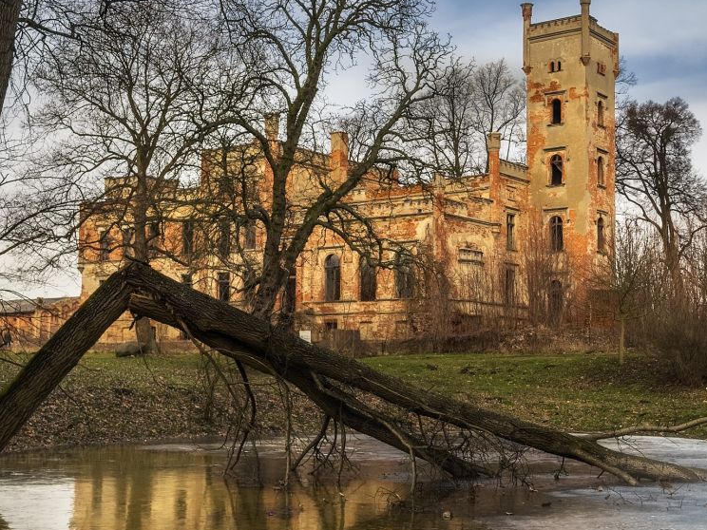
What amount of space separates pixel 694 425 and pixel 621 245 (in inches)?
963

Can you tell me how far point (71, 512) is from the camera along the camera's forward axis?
10.2 meters

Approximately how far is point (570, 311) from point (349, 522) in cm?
3934

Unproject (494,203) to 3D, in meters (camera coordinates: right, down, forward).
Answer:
(7.43, -3.23, 56.70)

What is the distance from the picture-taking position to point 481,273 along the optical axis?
164 ft

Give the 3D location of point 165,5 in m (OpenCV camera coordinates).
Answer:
(-2.29, -3.17, 13.25)

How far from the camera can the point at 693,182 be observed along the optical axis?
64.0 m

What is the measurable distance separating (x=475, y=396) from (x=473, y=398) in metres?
1.45

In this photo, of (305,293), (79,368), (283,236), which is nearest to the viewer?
(79,368)

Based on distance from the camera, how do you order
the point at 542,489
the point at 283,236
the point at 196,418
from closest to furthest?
1. the point at 542,489
2. the point at 196,418
3. the point at 283,236

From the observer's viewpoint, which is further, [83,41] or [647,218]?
[647,218]

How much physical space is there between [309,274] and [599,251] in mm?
16343

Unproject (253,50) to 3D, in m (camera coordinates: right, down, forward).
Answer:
(-2.49, -5.32, 26.91)

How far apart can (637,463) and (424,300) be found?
3247 cm

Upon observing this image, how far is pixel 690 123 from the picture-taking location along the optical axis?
213 ft

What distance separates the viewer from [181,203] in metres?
26.3

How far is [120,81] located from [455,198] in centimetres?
4196

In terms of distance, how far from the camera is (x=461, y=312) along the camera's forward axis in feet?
154

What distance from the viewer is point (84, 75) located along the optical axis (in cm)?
1395

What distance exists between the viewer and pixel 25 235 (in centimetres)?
1382

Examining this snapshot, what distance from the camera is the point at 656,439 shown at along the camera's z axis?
19.5 m

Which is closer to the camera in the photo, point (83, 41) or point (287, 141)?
point (83, 41)
